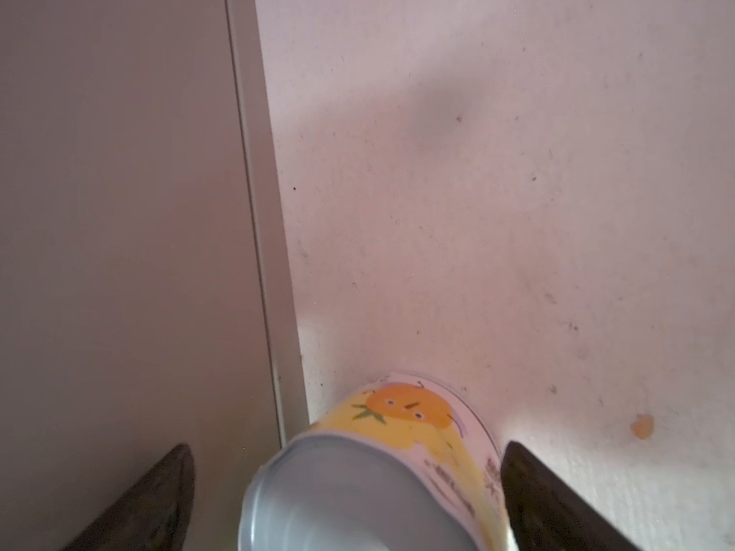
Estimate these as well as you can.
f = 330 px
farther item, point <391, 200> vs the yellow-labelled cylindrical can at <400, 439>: point <391, 200>
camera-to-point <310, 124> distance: 161 millimeters
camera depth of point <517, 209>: 130 millimeters
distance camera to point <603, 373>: 122 millimeters
